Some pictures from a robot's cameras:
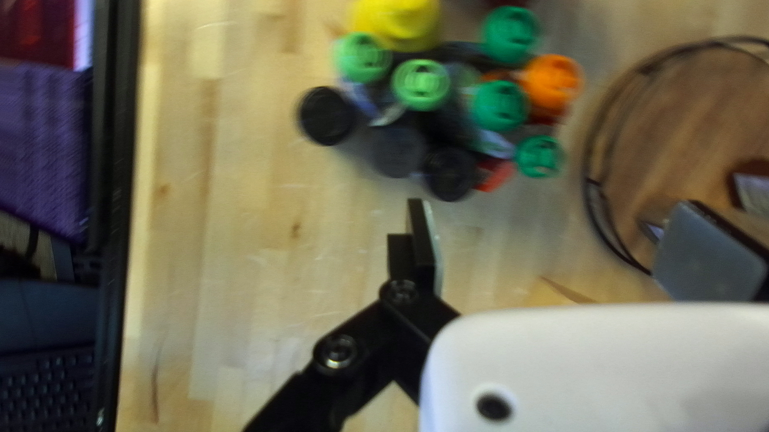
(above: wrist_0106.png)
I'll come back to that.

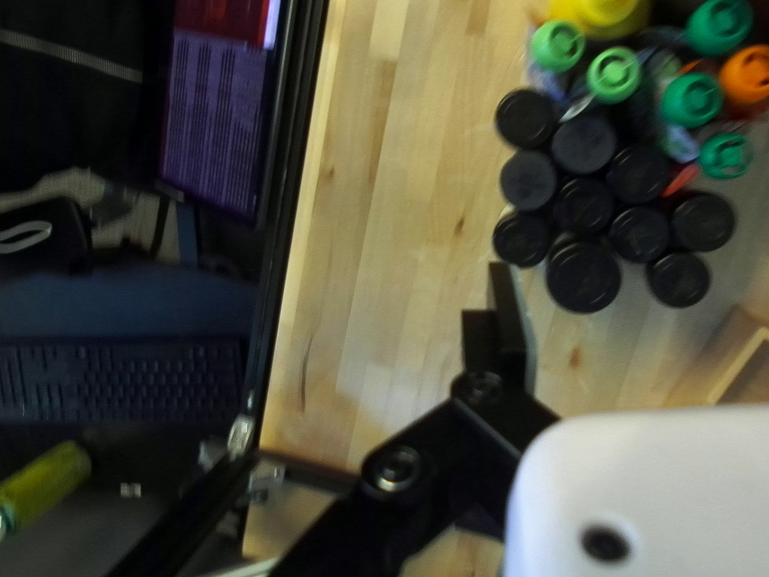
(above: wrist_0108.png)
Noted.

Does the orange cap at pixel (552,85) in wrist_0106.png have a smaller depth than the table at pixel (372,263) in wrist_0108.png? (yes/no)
yes
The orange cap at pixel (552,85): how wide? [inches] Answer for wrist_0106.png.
1.4 in
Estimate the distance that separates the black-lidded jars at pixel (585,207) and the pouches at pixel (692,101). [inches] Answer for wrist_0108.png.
4.1 in
